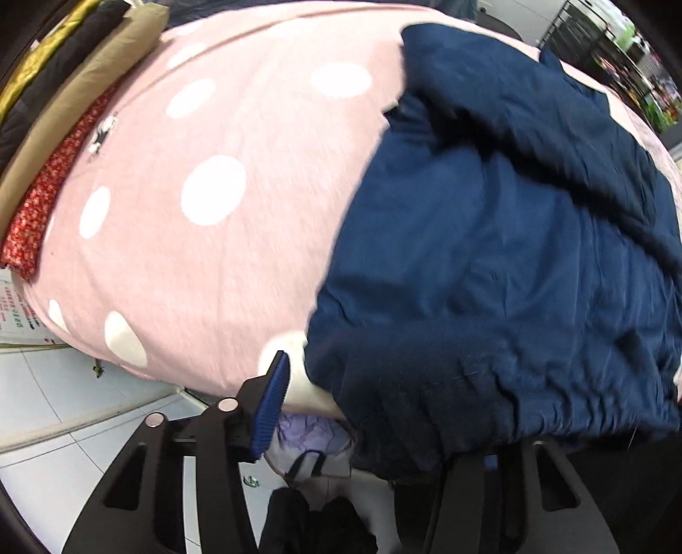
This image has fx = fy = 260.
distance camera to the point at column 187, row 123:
22.6 cm
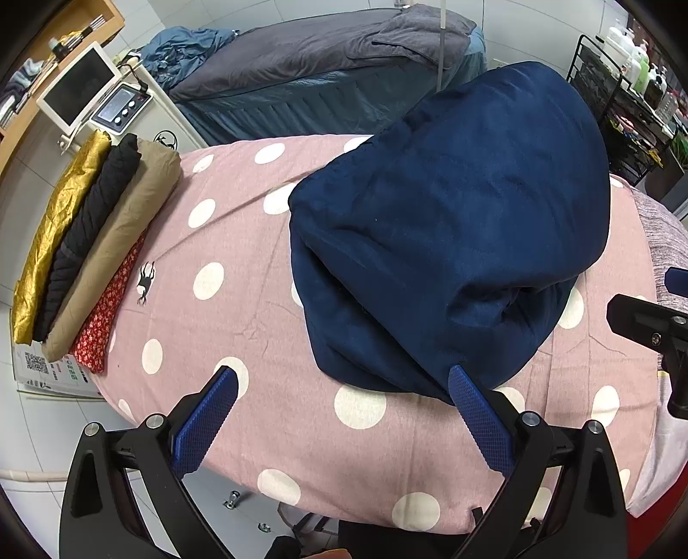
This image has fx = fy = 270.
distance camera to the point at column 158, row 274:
46.5 cm
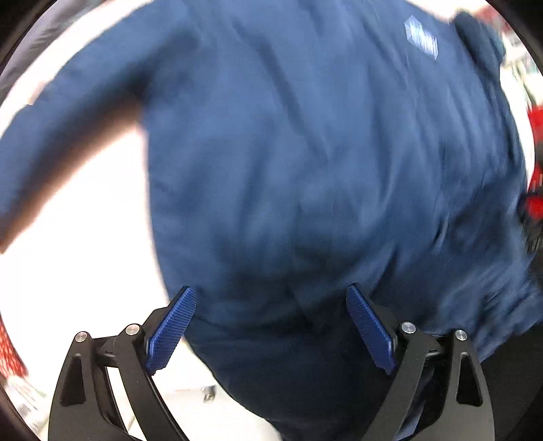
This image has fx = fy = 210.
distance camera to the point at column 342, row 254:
13.2 cm
